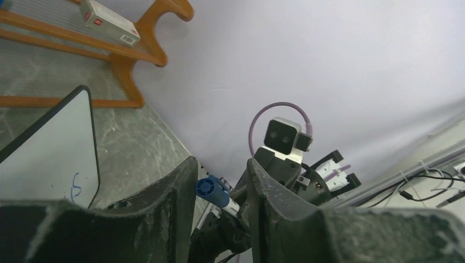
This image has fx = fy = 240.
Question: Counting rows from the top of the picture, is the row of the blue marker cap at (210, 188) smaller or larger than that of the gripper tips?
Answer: larger

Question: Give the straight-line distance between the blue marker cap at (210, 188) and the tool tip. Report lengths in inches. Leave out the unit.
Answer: 0.8

